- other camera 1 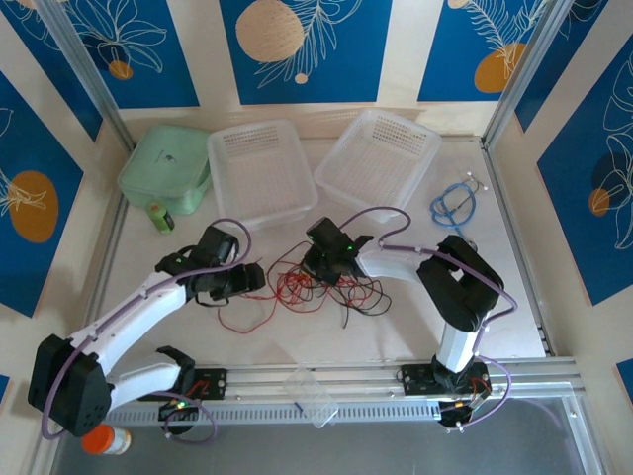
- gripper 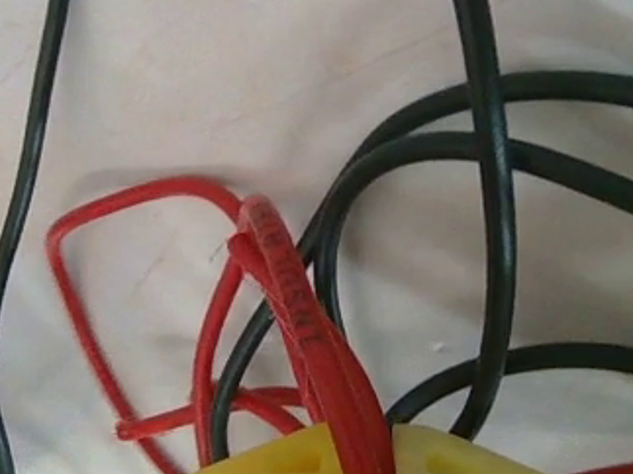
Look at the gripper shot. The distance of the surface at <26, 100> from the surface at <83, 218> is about 25 millimeters.
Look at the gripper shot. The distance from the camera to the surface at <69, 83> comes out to 138 millimeters.
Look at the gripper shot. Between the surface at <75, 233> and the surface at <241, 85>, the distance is 67 millimeters.
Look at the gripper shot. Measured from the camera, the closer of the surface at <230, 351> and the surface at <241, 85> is the surface at <241, 85>.
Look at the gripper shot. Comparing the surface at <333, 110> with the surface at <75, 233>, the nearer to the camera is the surface at <333, 110>.
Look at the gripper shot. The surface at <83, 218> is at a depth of 152 millimeters.
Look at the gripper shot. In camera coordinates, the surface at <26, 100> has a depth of 150 millimeters.
